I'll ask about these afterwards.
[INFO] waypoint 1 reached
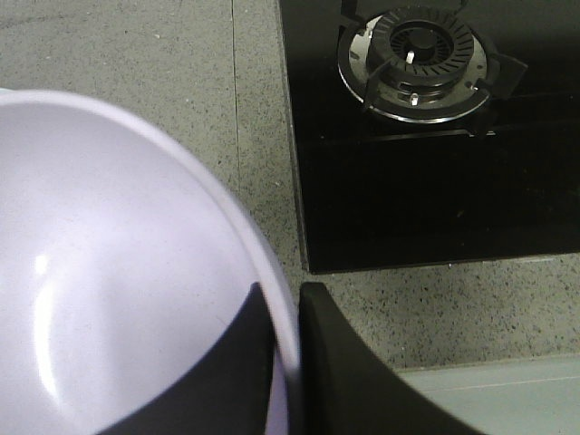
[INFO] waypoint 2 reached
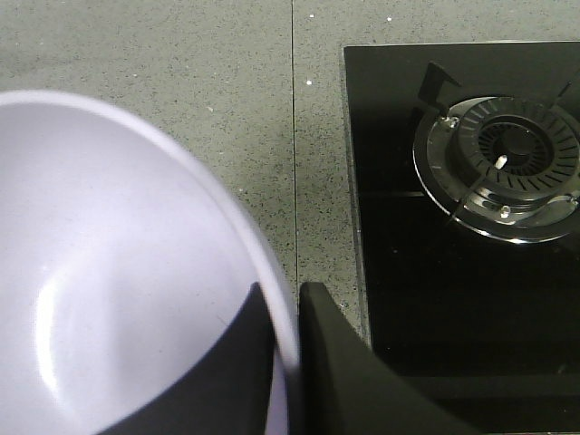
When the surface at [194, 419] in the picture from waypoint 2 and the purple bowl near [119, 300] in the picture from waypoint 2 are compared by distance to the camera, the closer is the surface at [194, 419] in the picture from waypoint 2.
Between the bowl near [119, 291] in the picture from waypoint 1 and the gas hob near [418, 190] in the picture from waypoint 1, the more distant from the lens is the gas hob.
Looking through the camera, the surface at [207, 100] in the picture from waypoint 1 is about 0.495 metres away.
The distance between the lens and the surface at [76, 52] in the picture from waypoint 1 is 0.537 metres.
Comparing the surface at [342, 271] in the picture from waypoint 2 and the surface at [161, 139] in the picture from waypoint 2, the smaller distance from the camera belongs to the surface at [161, 139] in the picture from waypoint 2.
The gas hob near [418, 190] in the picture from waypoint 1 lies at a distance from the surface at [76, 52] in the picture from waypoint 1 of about 0.426 metres.
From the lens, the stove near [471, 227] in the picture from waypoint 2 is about 0.409 metres away.
